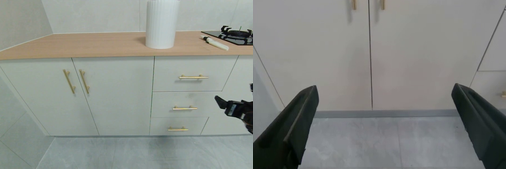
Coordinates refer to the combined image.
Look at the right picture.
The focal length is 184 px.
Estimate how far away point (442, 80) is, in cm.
75.3
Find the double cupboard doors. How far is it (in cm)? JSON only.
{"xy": [418, 46], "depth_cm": 64.3}
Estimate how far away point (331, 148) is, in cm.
87.1
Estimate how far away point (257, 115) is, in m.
0.692
